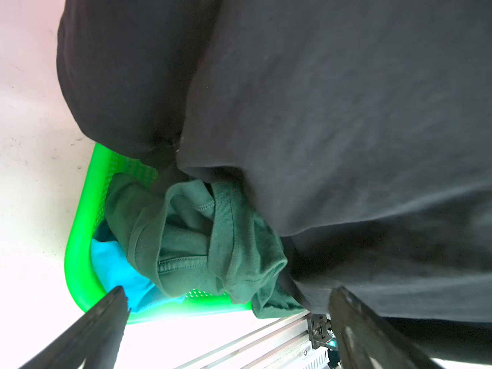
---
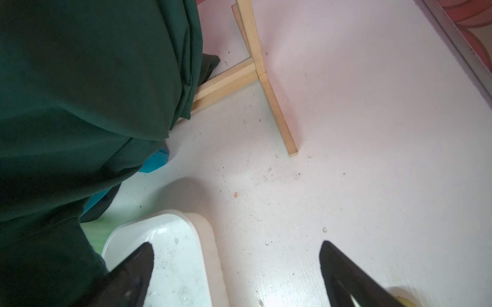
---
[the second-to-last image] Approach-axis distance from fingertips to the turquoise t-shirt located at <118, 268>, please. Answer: ~3.3 in.
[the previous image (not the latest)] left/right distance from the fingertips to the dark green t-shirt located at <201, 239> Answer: Left: 0.9 in.
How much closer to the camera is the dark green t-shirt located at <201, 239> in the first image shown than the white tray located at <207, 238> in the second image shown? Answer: 1.8 in.
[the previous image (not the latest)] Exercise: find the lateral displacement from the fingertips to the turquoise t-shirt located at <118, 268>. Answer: Left: 4.2 in.
